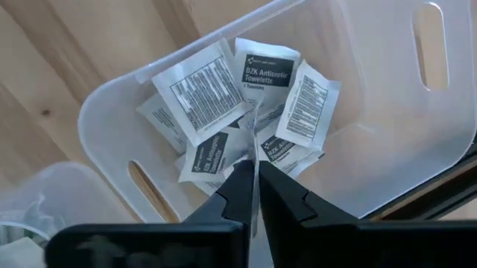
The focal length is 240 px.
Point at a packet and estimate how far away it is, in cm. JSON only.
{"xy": [305, 119], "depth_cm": 18.2}
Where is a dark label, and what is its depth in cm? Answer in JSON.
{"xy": [267, 71], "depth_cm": 17.6}
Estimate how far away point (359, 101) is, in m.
0.217
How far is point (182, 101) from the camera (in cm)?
16.1
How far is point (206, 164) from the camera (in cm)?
18.5
